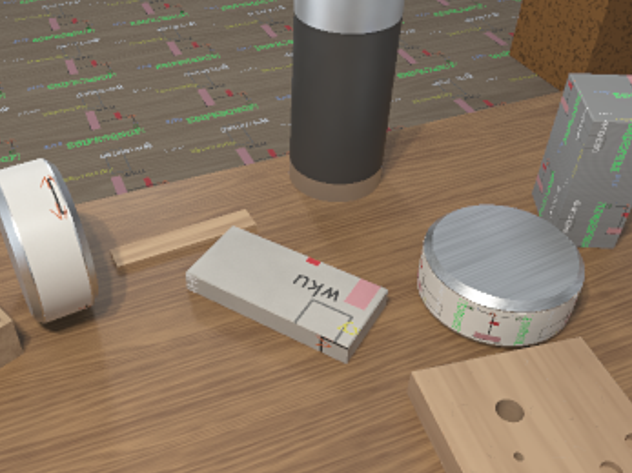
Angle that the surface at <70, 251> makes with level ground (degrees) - 63°
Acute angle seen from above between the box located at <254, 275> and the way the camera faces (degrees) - 64°
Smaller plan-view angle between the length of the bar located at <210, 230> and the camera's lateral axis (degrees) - 29°
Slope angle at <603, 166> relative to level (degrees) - 90°
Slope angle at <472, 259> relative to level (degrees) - 0°
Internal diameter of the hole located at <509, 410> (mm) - 13 mm
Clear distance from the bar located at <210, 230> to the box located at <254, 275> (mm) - 6 mm
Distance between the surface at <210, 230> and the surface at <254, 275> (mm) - 60 mm
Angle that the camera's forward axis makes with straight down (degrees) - 49°
